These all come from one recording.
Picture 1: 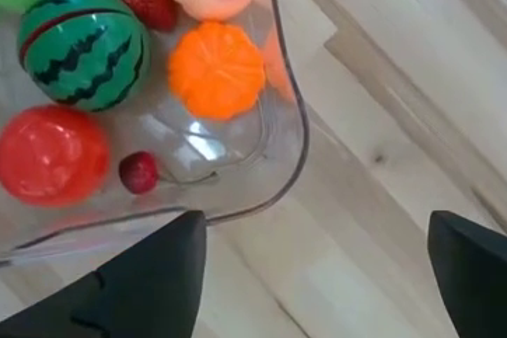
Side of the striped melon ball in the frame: left.
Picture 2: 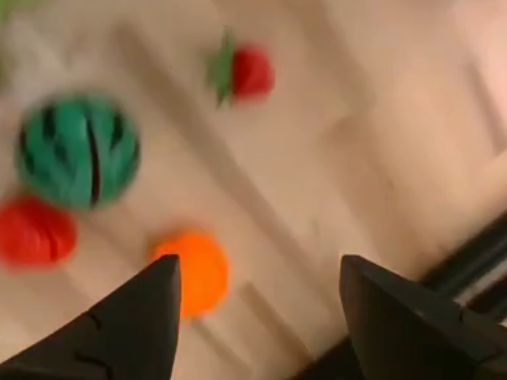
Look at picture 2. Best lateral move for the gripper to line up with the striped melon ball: left.
